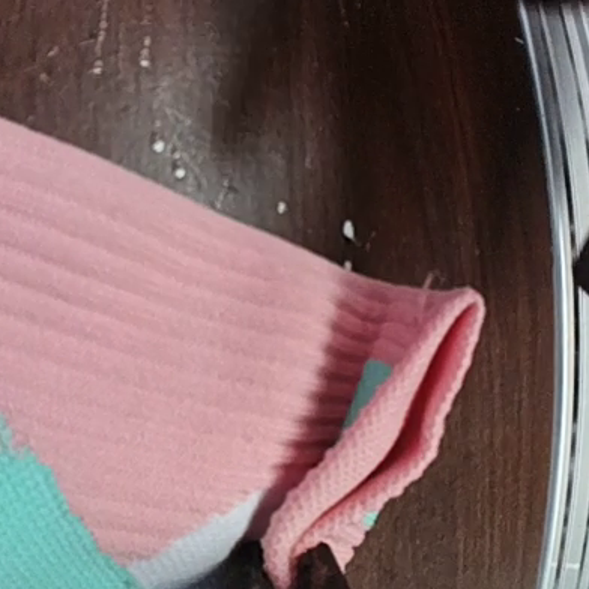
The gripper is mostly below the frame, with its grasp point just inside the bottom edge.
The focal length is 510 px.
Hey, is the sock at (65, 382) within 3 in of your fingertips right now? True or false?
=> True.
